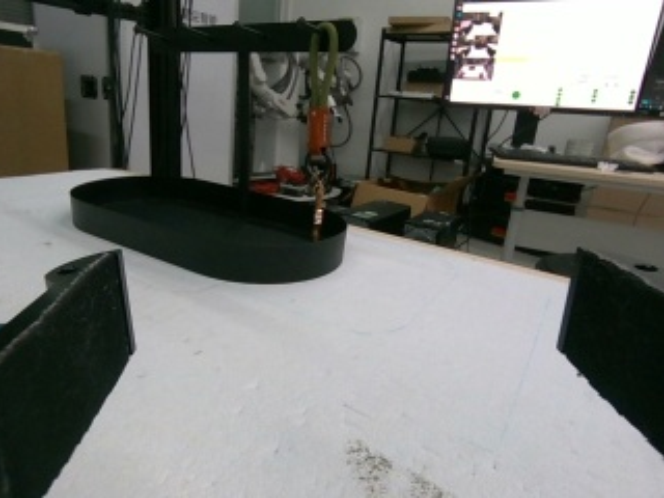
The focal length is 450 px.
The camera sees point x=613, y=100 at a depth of 1.5 metres.
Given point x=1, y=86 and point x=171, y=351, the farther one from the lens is point x=1, y=86.
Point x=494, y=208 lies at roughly 2.8 metres from the camera.
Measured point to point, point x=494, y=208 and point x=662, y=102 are 1.3 metres apart.
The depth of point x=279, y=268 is 0.3 metres.
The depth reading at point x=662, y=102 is 1.5 metres.
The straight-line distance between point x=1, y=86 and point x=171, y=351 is 2.0 metres.
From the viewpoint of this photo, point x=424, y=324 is 0.3 metres away.
